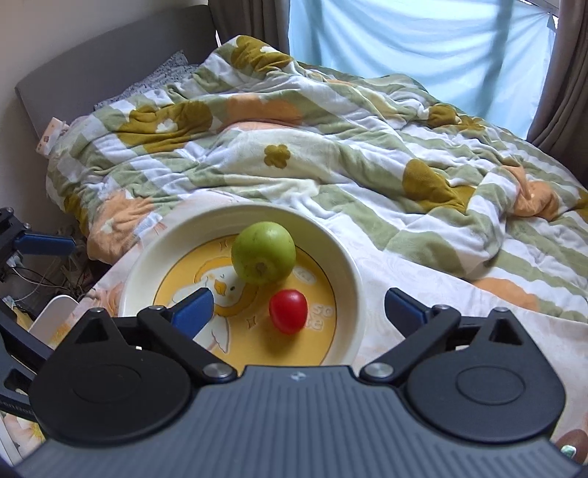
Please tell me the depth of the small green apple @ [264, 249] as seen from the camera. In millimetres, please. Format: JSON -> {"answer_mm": 201}
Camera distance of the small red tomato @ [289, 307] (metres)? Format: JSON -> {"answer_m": 0.190}
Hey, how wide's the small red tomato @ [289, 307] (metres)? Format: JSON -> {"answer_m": 0.028}
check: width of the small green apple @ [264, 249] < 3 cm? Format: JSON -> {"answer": false}
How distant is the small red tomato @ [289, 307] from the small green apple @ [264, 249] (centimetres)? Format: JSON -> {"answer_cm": 4.6}
